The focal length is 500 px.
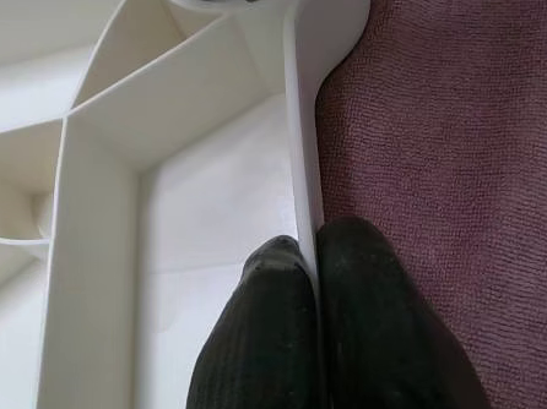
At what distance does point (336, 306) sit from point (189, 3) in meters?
0.084

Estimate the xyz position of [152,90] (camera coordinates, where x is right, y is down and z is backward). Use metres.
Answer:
(-0.031, -0.029, -0.126)

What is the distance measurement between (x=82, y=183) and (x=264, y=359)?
8.4 cm

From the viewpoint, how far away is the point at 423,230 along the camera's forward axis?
0.361 feet

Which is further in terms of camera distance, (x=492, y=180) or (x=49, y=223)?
(x=49, y=223)

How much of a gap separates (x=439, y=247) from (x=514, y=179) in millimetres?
22

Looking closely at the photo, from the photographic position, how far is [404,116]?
0.122 m

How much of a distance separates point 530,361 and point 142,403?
0.087m

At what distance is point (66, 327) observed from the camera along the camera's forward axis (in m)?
0.110

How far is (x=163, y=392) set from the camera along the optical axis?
117 mm

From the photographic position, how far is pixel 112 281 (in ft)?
0.416

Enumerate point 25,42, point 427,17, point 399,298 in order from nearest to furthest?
point 399,298 → point 427,17 → point 25,42

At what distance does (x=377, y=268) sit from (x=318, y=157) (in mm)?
47

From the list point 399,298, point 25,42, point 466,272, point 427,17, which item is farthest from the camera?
point 25,42

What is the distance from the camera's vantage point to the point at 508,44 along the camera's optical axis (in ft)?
0.395

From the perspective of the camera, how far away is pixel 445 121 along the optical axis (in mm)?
118

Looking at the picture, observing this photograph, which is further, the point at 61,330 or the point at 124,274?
the point at 124,274

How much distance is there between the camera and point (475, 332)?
0.100 meters

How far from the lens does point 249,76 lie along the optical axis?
0.429 feet

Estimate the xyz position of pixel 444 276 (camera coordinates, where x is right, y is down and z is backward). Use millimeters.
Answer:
(37, 15, -105)

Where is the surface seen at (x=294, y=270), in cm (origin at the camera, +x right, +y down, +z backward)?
(0.3, 1.0, -7.8)

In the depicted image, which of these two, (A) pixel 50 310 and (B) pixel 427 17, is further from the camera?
(B) pixel 427 17

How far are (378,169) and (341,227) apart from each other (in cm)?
2.9
